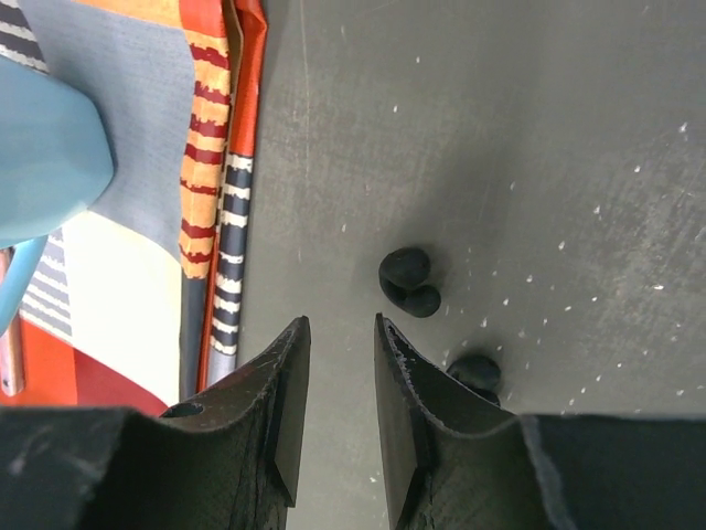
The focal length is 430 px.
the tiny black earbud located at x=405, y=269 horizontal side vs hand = right
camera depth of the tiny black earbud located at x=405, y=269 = 15 centimetres
